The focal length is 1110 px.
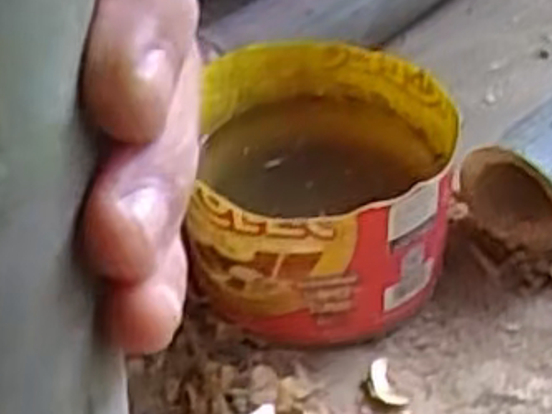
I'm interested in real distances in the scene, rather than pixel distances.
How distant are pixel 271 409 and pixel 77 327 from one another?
0.40m

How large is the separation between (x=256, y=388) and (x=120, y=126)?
417 millimetres

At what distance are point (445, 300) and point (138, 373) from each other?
0.17m

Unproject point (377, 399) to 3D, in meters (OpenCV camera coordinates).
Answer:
(0.051, 0.098, 0.564)

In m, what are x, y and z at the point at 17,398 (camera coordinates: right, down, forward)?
(-0.036, 0.027, 0.157)

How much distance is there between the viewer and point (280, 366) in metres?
0.59

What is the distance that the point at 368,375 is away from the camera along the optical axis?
0.57 m

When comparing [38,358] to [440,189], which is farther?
[440,189]

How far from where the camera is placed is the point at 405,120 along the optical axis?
62.0cm

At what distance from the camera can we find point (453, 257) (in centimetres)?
62.9

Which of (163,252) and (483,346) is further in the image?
(483,346)

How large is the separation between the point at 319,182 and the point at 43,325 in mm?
450

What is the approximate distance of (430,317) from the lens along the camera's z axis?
60.0 centimetres

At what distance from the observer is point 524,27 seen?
0.75 m

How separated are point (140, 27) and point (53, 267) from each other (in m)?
0.04

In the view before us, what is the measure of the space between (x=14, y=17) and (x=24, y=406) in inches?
2.13

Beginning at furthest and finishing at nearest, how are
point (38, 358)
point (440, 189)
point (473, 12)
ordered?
1. point (473, 12)
2. point (440, 189)
3. point (38, 358)

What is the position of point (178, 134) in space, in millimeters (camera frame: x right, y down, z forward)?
(-15, -11, 169)

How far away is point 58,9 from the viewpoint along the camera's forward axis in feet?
0.51

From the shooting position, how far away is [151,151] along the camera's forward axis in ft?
0.54

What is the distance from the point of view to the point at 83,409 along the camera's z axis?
0.551 ft

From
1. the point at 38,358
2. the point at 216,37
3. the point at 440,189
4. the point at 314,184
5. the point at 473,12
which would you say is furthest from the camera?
the point at 473,12

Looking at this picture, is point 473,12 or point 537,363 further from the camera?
point 473,12
